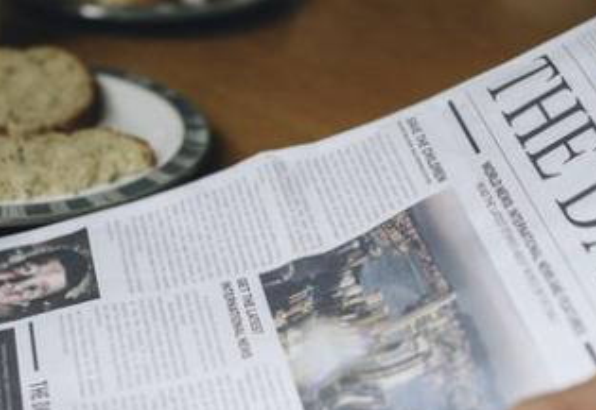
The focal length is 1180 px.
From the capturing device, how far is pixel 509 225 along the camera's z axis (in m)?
0.60

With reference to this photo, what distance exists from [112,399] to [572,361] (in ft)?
0.71

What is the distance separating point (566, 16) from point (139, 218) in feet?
1.84

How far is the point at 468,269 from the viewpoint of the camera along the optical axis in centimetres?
59

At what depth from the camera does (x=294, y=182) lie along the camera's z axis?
0.70 m

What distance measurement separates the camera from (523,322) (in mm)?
547

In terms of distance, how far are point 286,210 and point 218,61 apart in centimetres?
33

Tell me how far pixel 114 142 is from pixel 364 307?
0.26 m

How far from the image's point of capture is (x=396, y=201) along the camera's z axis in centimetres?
65

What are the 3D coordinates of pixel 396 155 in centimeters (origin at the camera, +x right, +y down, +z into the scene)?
(6, -3, 69)

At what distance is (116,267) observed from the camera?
662mm

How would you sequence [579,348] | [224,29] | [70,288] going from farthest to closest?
[224,29] > [70,288] > [579,348]

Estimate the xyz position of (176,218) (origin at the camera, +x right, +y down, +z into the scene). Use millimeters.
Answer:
(-70, 8, 694)

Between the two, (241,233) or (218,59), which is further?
(218,59)

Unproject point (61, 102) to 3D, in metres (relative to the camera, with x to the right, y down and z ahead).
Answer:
(-0.17, -0.07, 0.84)

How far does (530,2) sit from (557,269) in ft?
2.02

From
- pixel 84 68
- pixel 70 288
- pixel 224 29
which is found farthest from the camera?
pixel 224 29

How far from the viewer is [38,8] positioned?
3.43 ft

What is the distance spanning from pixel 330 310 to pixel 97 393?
0.40 ft

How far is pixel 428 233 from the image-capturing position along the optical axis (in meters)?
0.62

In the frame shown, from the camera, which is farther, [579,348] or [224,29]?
[224,29]

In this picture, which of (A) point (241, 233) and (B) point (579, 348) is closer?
(B) point (579, 348)

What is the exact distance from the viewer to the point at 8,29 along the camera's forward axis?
3.40 ft
